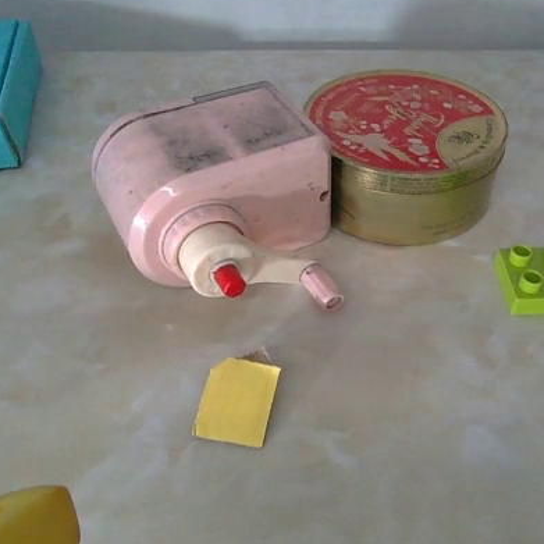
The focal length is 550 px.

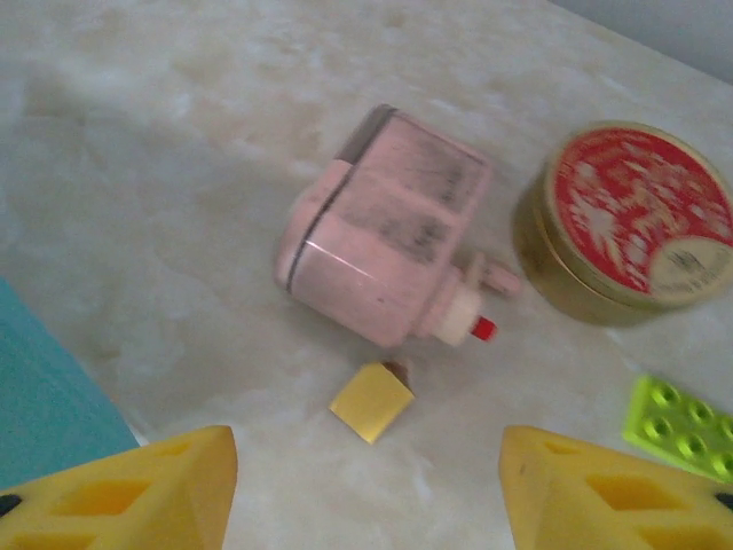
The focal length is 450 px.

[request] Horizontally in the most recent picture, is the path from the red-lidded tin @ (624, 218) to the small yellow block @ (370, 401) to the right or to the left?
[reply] left
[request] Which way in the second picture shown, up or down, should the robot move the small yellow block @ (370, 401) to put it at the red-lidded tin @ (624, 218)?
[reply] up
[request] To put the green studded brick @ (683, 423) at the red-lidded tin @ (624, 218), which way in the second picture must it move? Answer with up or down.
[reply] up
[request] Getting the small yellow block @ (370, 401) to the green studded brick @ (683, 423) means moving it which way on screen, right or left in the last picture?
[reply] right
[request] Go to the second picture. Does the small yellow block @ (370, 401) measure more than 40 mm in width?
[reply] nope
